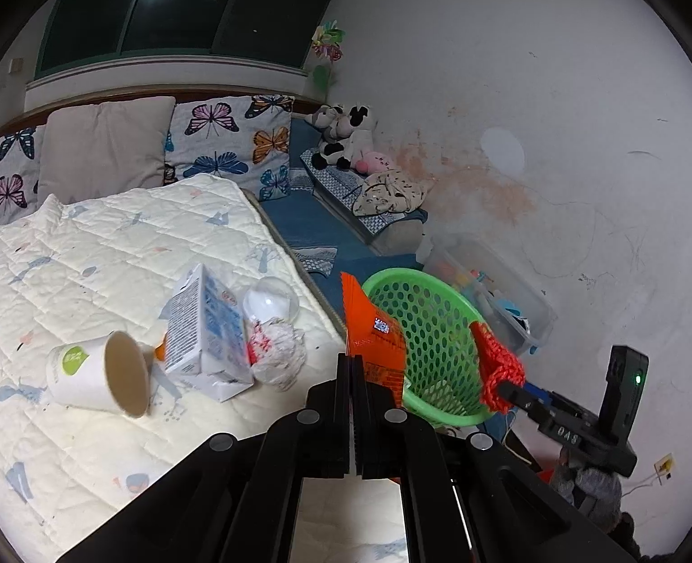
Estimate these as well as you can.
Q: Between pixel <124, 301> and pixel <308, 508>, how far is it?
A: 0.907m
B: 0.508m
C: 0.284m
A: C: 0.284m
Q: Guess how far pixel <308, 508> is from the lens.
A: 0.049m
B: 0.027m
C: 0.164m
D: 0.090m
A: C: 0.164m
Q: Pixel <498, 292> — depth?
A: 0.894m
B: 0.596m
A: A: 0.894m
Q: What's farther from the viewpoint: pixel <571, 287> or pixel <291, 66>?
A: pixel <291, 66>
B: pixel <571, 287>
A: A: pixel <291, 66>
